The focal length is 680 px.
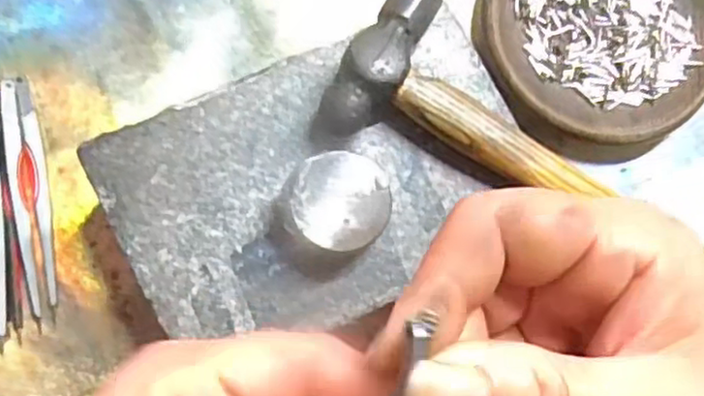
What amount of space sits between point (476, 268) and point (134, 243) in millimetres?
134

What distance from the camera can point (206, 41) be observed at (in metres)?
0.316

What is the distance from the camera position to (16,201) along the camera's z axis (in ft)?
0.956

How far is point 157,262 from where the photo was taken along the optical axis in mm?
238

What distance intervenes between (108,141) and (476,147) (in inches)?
5.17

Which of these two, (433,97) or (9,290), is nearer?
(433,97)

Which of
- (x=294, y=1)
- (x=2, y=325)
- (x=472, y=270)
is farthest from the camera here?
(x=294, y=1)

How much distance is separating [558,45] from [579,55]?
0.011 meters

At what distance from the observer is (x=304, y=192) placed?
22.7cm

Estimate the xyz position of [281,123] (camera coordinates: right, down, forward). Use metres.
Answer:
(-0.026, -0.028, 0.252)

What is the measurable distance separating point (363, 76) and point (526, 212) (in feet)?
0.317

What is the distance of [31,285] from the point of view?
288 mm

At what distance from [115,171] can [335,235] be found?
0.273 ft

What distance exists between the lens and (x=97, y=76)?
0.307 meters

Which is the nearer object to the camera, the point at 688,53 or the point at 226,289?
the point at 226,289

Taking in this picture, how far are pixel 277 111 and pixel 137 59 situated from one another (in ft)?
0.317

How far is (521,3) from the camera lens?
1.066 ft

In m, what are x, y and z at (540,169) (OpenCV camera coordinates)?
(0.067, -0.010, 0.244)

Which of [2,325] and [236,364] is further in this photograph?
[2,325]

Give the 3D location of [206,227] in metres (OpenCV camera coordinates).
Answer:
(-0.052, 0.010, 0.243)

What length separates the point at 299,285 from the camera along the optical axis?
0.242 meters

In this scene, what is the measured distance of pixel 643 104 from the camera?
0.322m

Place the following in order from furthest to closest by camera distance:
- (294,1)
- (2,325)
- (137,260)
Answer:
(294,1), (2,325), (137,260)
